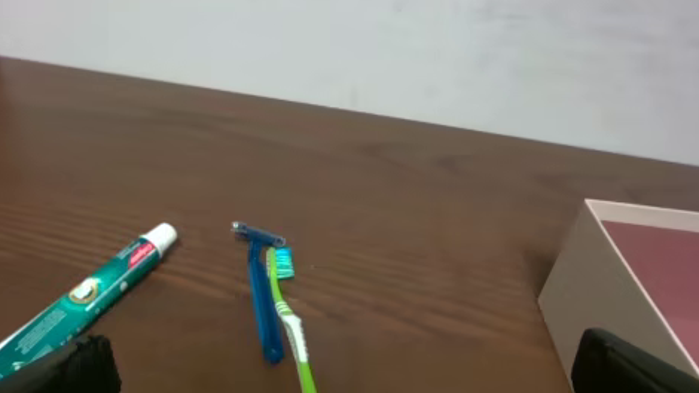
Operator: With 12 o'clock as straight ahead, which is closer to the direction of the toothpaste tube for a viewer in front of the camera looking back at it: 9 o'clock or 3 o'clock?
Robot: 3 o'clock
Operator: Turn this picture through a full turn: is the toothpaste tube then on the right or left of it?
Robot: left
